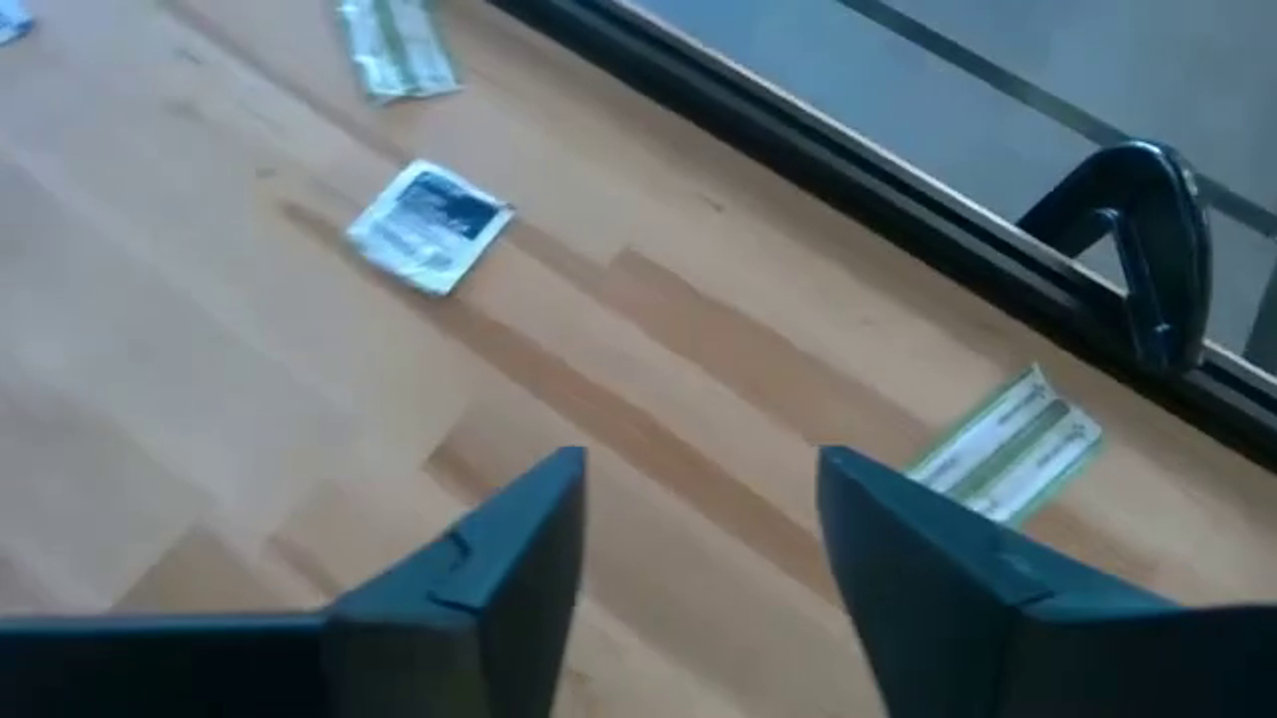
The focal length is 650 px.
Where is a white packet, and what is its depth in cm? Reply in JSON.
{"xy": [429, 220], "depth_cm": 25.6}
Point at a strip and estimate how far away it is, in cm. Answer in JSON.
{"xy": [1004, 435], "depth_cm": 24.9}
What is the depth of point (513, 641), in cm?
6.8
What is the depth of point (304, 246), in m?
0.25
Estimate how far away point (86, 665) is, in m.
0.04
